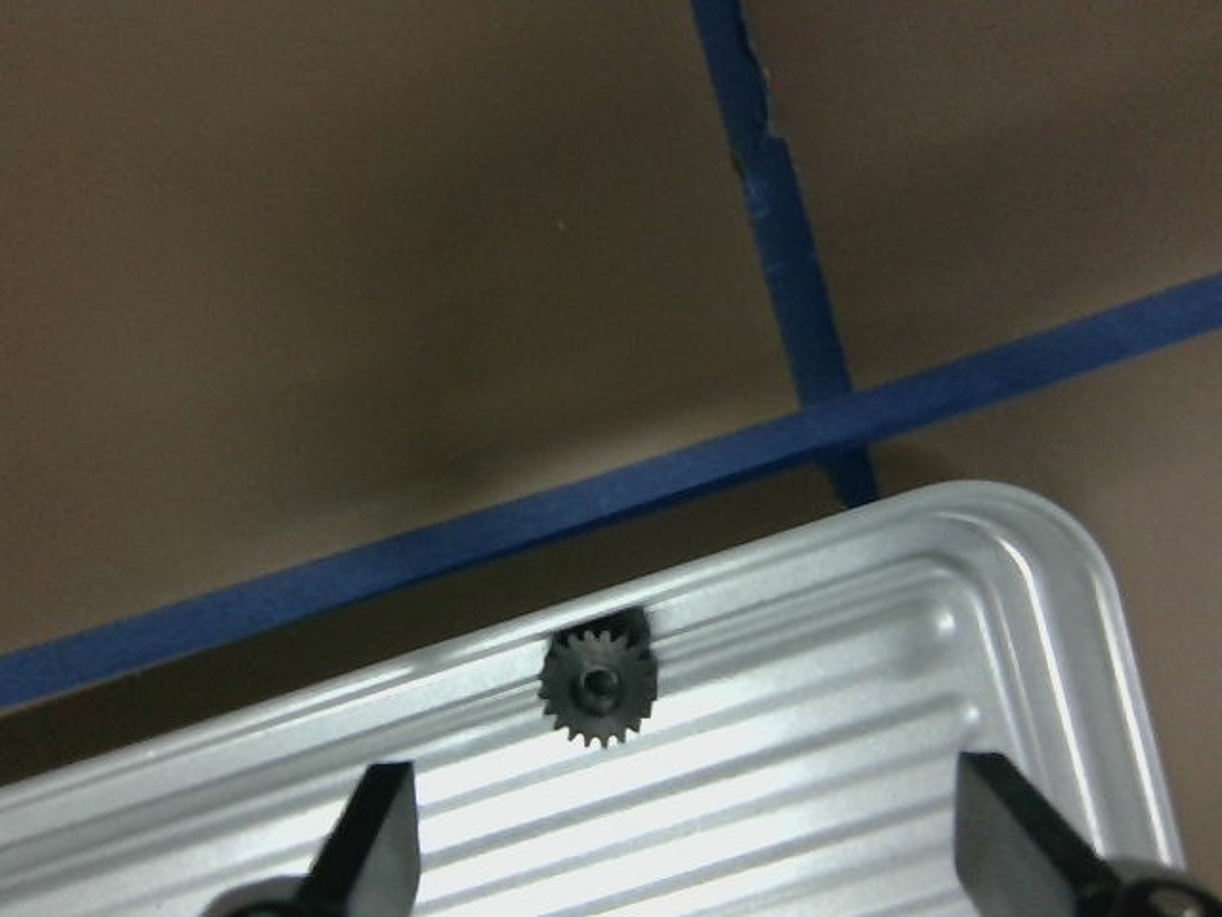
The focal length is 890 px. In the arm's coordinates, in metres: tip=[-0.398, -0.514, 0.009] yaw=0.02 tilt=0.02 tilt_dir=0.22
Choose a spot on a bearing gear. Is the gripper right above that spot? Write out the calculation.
Bearing gear: pixel (600, 679)
Where the gripper would land: (674, 749)
Error right in the image: about -0.015 m
Error up in the image: about 0.018 m
Image right, in the arm's axes = (cos(yaw), sin(yaw)) = (cos(0.02), sin(0.02)) = (1.000, 0.020)
Image up, in the arm's axes = (-sin(yaw), cos(yaw)) = (-0.020, 1.000)
Move = error right * image right + error up * image up = -0.015 * (1.000, 0.020) + 0.018 * (-0.020, 1.000) = (-0.015, 0.018) m
New position = tip + move = (-0.398, -0.514) + (-0.015, 0.018) = (-0.413, -0.496) m
Distance to move = sqrt((-0.015)^2 + 0.018^2) = 0.023 m
Lined up (within 0.02 m)? 0.023 >= 0.02, so no
